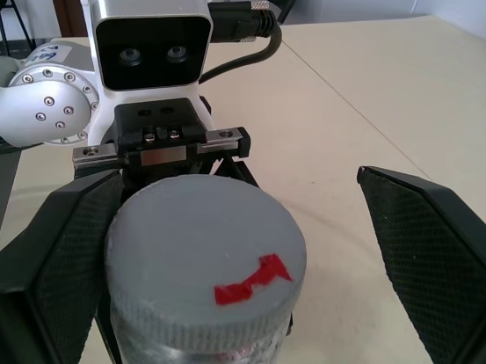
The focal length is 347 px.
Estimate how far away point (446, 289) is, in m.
0.066
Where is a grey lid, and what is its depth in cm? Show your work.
Pixel: (203, 250)
Opposite edges: (105, 269), (305, 269)
Size in the image = 305 − 105 = 200 px
Physical size ≈ 4.3 cm
Depth = focal length × physical size / size in the image = 347 × 4.3 / 200 = 7.5 cm
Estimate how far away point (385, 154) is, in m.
0.377
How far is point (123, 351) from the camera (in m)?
0.080
